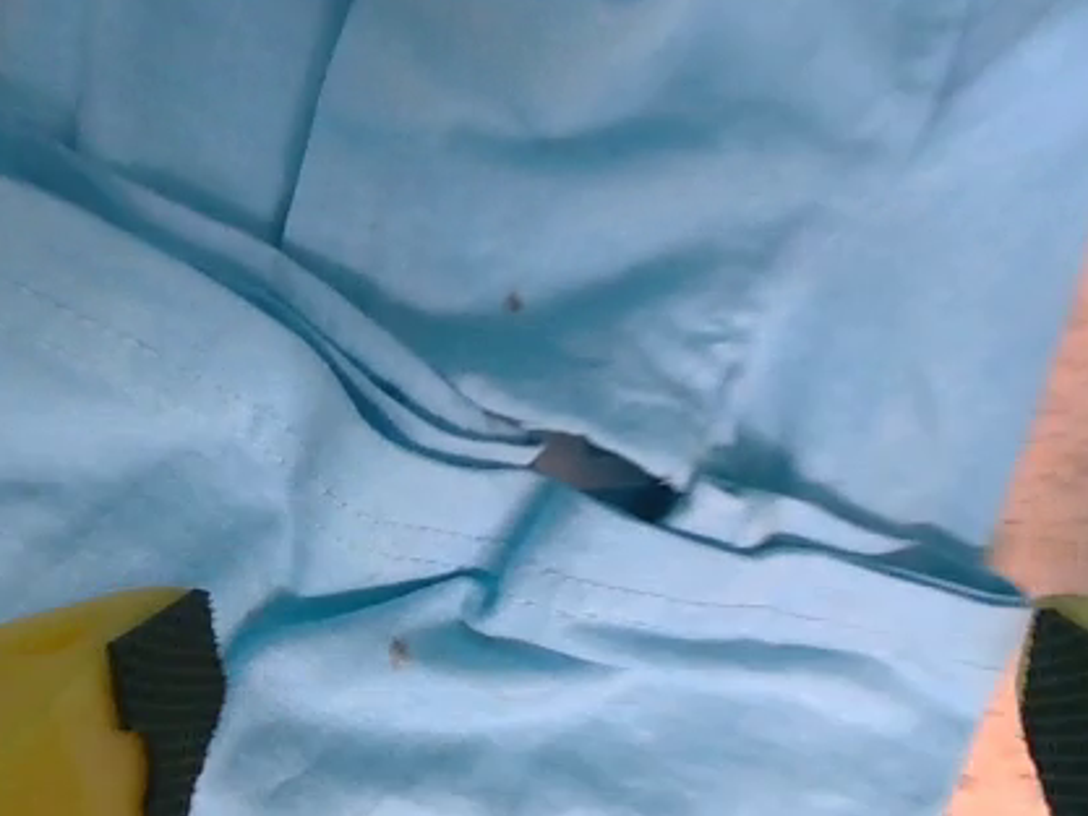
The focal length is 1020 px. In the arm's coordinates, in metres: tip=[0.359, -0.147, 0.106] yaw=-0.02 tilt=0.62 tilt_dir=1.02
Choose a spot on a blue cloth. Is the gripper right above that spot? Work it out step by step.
Blue cloth: at (502, 50)
Spot straight below the gripper: (434, 490)
Error right in the picture ≈ 0.013 m
Error up in the picture ≈ 0.082 m
Picture right, in the arm's axes = (cos(yaw), sin(yaw)) = (cos(-0.02), sin(-0.02)) = (1.000, -0.020)
Picture up, in the arm's axes = (-sin(yaw), cos(yaw)) = (0.020, 1.000)
Move = error right × picture right + error up × picture up = 0.013 × (1.000, -0.020) + 0.082 × (0.020, 1.000) = (0.015, 0.082) m
Goal = tip + move = (0.359, -0.147) + (0.015, 0.082) = (0.374, -0.065) m
Distance to move = √(0.015² + 0.082²) = 0.083 m
Lined up (within 0.02 m)? 0.083 ≥ 0.02, so no
